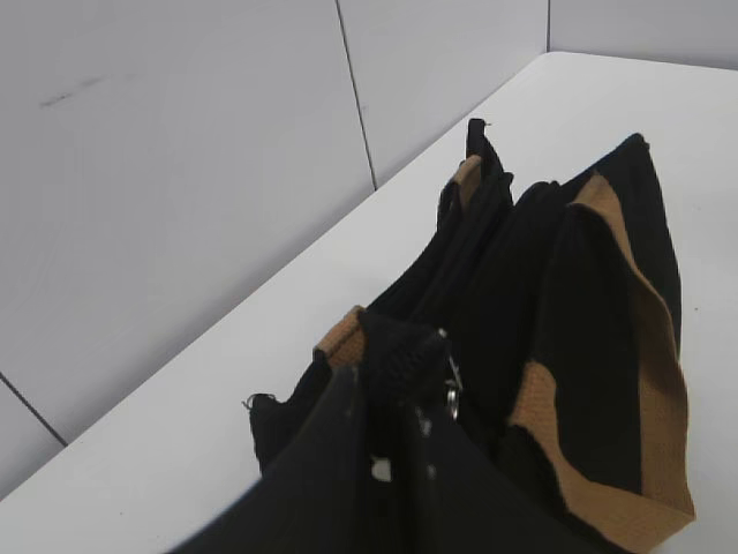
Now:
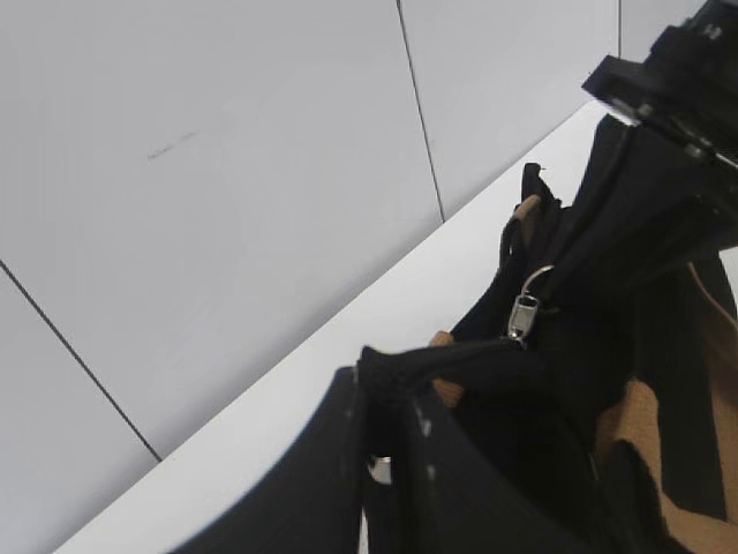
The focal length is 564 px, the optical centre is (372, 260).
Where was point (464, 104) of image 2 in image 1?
[396, 68]
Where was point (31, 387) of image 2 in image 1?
out of view
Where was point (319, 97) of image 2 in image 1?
[243, 49]
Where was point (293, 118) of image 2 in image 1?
[213, 70]
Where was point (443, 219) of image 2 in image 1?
[375, 187]
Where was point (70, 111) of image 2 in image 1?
out of view
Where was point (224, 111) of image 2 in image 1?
[133, 57]
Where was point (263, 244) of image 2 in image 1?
[180, 208]
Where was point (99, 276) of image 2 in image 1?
out of view
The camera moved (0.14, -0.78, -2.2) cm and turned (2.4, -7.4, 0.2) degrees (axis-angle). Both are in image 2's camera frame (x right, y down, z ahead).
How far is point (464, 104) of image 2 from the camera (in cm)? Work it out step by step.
Match in image 1: (396, 68)
Lens distortion: small
Without the rotation = (396, 68) rotated by (-2.4, 7.4, -0.2) degrees = (468, 91)
Disparity in y = 91 - 104 = -13 px
Pixels from centre = 91 - 260 = -169 px
Depth = (focal length * move down - pixels from centre * move ahead) / disparity = (564 * (-0.78) - (-169) * (-2.2)) / (-13) = (-439.92 - 371.8) / (-13) = -811.72 / (-13) = 62.4 cm
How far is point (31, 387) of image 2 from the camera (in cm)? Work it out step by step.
Match in image 1: out of view, so can't triangulate
Depth ≈ 41.6 cm
